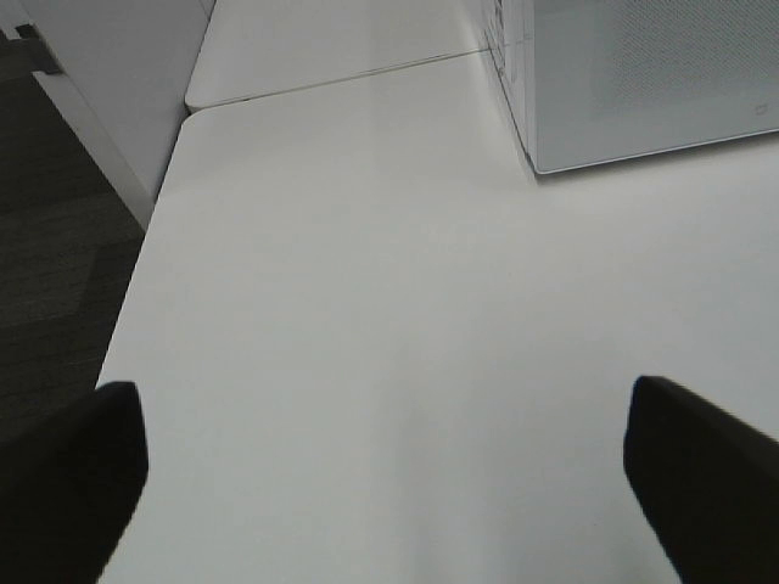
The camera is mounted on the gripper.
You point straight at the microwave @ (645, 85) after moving 8.0 inches right and 1.4 inches up.
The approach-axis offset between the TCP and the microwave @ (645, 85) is 14.8 inches.
